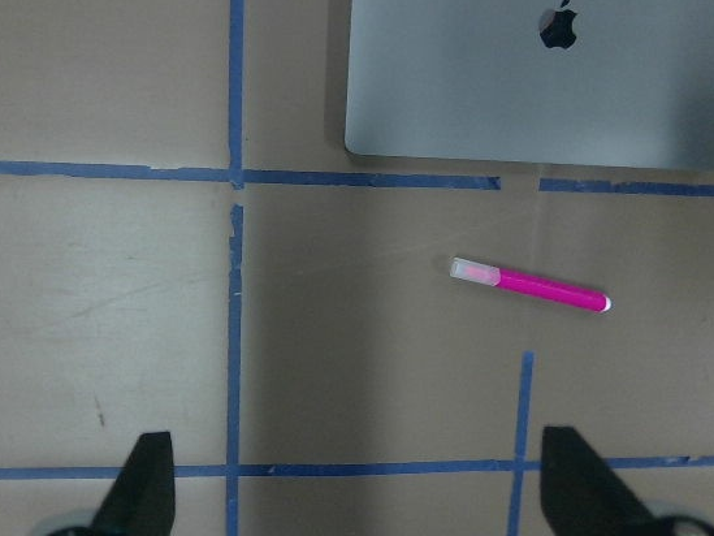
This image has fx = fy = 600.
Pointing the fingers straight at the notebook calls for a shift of 0.160 m to the right and 0.166 m up.
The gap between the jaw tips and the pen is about 0.347 m.
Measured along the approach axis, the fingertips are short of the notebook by 0.303 m.
